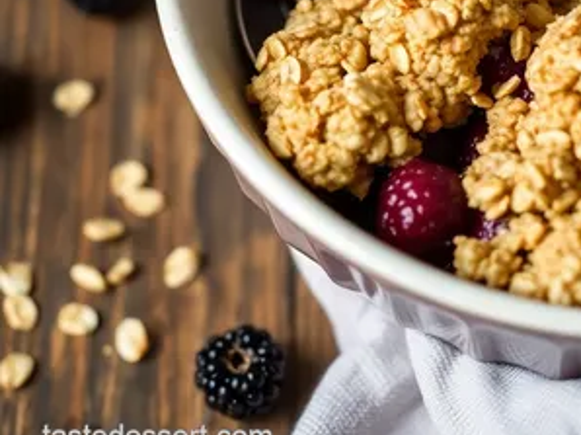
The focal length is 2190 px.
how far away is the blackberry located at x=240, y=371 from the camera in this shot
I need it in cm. 51.5 centimetres
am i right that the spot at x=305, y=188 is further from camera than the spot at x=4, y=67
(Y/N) N
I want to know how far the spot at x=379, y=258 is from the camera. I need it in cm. 44.3 centimetres
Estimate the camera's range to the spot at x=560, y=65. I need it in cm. 45.2 centimetres
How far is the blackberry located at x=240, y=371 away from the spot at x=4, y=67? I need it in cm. 11.2 centimetres
